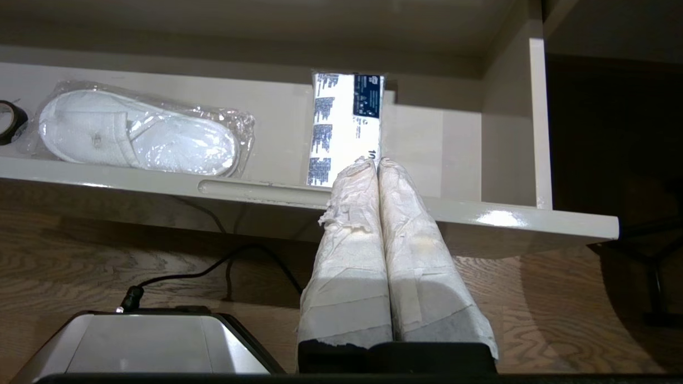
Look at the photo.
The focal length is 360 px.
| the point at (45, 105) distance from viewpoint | 51.4cm |
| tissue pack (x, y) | (346, 125) |
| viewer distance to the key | Not in view |
